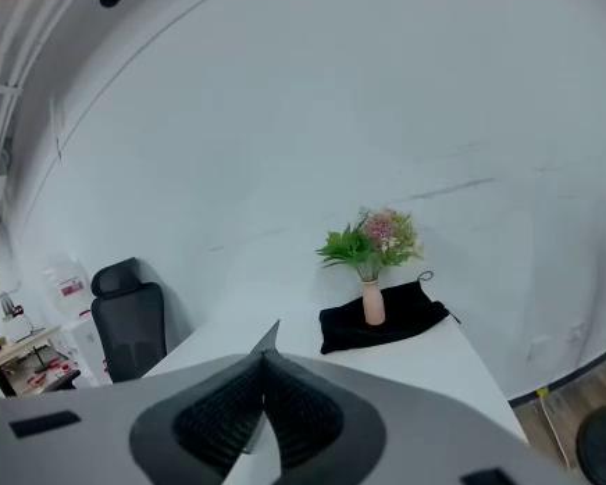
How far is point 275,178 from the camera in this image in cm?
66.3

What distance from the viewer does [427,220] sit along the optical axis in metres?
0.601

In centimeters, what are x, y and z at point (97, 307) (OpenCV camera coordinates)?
(-108.7, 35.5, 78.1)

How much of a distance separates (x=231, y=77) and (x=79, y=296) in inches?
66.69

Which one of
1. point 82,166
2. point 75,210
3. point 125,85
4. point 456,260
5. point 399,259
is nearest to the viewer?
point 399,259

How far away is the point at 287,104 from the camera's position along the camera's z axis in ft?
1.998

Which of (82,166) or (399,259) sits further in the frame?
(82,166)

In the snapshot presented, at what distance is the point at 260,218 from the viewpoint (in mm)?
699

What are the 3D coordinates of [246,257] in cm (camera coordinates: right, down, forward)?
(-20.2, 5.6, 73.7)

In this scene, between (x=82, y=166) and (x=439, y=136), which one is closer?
(x=439, y=136)

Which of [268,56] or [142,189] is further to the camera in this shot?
[142,189]

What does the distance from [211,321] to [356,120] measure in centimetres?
92.2

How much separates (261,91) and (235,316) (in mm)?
848

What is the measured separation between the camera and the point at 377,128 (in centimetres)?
57.8

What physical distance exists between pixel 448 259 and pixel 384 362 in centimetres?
39.0

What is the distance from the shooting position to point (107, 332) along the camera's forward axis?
30.19 inches

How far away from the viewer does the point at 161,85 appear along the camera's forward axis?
2.183 ft

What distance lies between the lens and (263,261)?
2.385ft

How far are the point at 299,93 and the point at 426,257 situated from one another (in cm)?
64.1

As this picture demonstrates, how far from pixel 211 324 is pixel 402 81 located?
3.612ft

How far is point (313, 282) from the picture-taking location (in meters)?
0.705

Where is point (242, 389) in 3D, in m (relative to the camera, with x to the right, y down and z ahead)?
(-0.024, 0.065, 0.078)

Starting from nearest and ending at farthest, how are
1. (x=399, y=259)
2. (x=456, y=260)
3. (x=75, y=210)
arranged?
(x=399, y=259) < (x=456, y=260) < (x=75, y=210)
